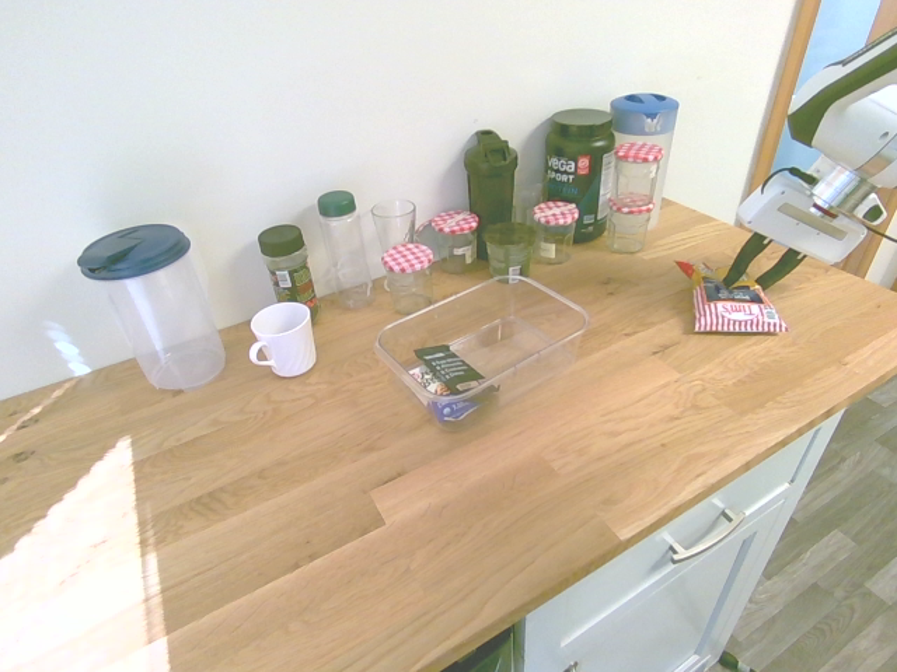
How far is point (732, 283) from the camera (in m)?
0.869
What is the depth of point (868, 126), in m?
0.637
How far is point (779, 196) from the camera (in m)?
0.768
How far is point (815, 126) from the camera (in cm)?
66.4
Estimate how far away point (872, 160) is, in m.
0.655
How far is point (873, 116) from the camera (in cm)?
63.2
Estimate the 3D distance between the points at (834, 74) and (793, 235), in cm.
24.6
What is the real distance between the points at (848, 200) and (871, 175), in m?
0.080
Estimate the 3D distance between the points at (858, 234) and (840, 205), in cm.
9.5
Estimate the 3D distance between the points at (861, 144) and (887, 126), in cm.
2.9
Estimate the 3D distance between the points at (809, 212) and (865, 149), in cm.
14.8
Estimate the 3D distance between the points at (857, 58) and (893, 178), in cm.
15.5
